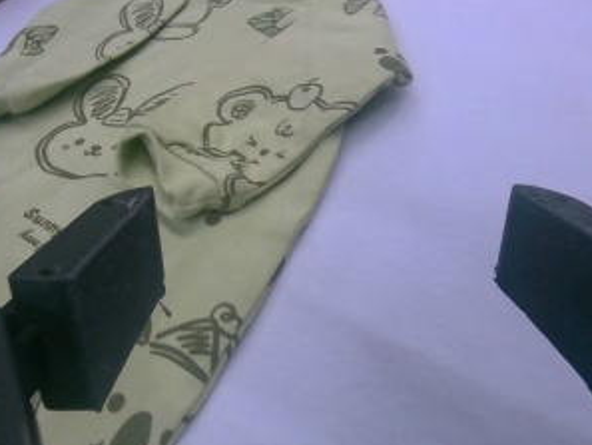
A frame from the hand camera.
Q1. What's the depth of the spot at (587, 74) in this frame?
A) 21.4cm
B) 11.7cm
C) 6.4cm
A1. A) 21.4cm

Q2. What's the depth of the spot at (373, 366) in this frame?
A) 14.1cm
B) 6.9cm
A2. A) 14.1cm

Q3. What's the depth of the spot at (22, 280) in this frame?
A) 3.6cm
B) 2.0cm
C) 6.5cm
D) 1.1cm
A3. C) 6.5cm

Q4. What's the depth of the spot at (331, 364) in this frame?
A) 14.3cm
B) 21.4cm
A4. A) 14.3cm

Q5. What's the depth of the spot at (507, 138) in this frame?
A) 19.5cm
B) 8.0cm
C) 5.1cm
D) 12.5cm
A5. A) 19.5cm

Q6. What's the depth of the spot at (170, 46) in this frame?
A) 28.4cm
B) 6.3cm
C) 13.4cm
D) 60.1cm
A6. A) 28.4cm

